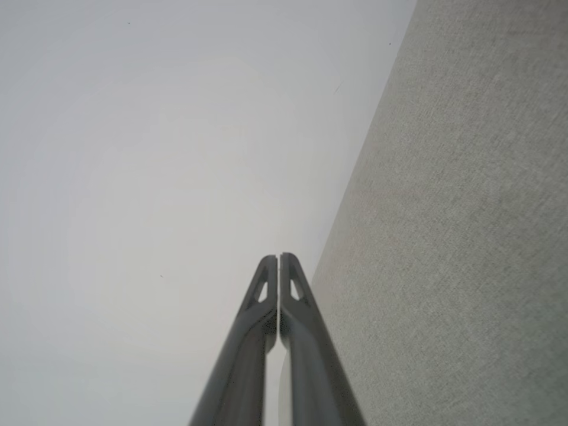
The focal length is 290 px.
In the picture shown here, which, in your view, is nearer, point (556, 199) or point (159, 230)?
point (556, 199)

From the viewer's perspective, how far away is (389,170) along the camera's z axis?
0.964 feet

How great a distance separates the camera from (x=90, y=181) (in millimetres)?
531

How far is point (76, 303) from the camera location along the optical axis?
0.668 metres

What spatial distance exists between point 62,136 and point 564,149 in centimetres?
63.1

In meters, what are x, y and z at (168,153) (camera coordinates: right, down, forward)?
(-0.212, -0.109, 0.524)

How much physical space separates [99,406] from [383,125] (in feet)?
3.464

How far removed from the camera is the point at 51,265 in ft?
2.000

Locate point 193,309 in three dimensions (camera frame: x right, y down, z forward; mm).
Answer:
(-224, 240, 712)

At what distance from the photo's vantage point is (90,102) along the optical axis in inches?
18.24

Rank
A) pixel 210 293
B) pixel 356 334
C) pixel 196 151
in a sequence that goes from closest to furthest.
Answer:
pixel 356 334, pixel 196 151, pixel 210 293

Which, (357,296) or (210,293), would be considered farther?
(210,293)

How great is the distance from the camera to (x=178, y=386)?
822mm

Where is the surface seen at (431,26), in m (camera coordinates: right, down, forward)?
(0.135, -0.171, 0.266)

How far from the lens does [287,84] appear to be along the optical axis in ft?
1.669

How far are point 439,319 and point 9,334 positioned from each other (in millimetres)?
948

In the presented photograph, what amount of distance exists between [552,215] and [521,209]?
1.6 cm

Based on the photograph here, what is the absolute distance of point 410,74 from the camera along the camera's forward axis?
0.286 metres

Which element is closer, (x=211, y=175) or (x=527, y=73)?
(x=527, y=73)

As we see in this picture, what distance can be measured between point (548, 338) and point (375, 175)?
0.218 meters

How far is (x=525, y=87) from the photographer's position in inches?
6.22

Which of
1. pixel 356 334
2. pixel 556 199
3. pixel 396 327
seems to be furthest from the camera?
pixel 356 334

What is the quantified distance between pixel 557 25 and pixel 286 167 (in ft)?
1.447
